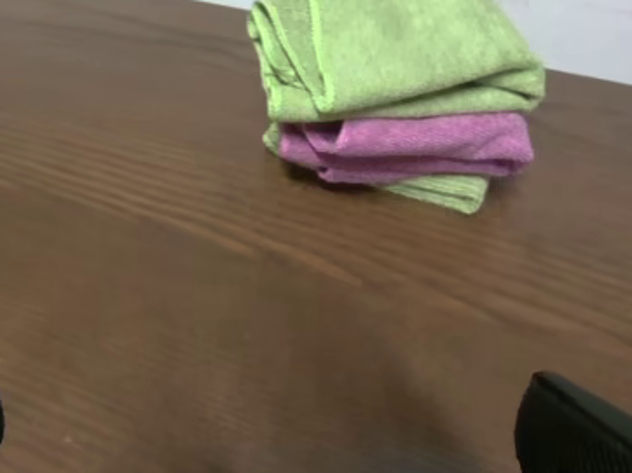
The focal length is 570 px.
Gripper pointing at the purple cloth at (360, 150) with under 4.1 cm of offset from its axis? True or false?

false

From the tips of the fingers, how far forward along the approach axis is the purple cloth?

22.9 cm

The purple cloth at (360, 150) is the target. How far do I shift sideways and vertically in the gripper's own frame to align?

6.1 cm right, then 4.5 cm down

